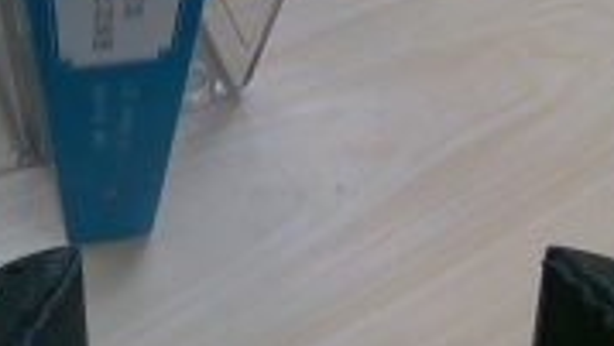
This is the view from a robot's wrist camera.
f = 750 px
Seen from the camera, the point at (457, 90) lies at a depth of 30.3cm.
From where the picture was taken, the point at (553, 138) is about 30.8cm away.
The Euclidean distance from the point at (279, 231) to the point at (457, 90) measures 9.6cm.
